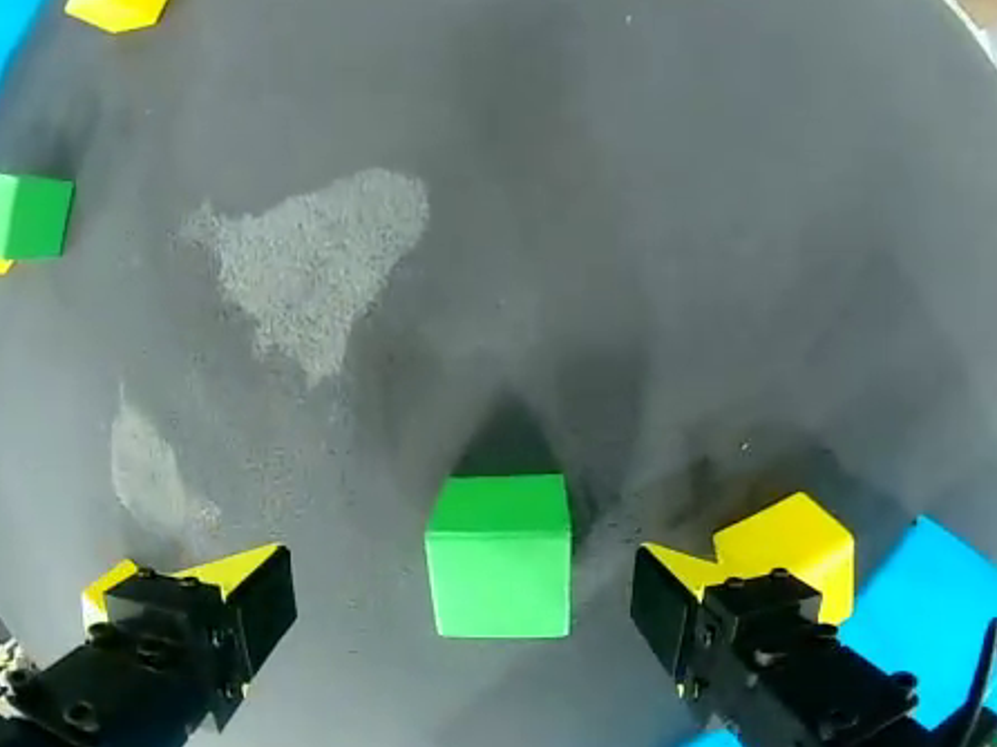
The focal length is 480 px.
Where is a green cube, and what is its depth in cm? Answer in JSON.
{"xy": [499, 553], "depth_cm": 8.7}
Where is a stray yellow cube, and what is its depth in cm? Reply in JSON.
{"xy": [787, 535], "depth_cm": 9.3}
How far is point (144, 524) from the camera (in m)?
0.139
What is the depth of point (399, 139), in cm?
10.1
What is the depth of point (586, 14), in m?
0.087
